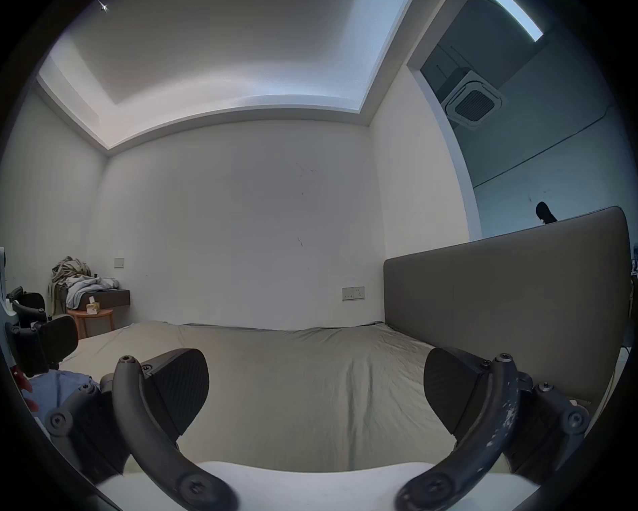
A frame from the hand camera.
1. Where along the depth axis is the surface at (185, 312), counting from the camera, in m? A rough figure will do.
1.25
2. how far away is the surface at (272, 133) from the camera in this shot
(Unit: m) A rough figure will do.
1.50
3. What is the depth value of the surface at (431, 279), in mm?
846
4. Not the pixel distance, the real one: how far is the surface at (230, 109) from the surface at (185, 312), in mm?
1841
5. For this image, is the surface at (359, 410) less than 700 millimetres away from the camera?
yes
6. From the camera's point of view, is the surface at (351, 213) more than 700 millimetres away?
yes
